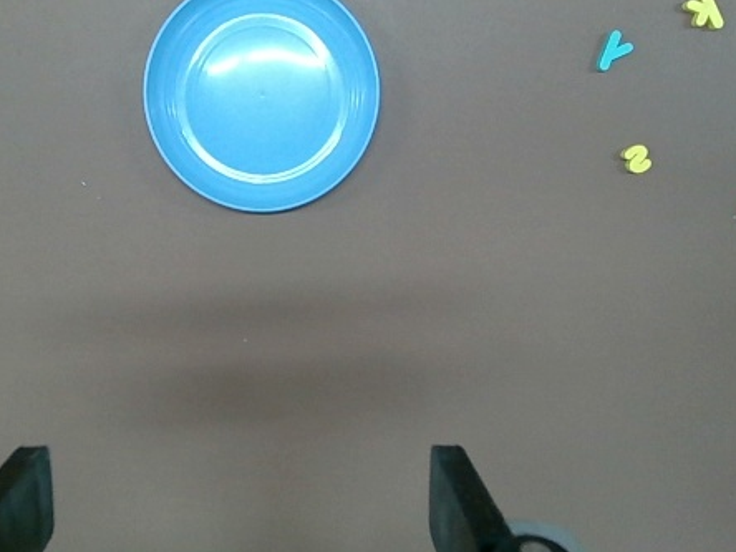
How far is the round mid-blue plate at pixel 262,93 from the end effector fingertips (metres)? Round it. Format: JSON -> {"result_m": 0.42}
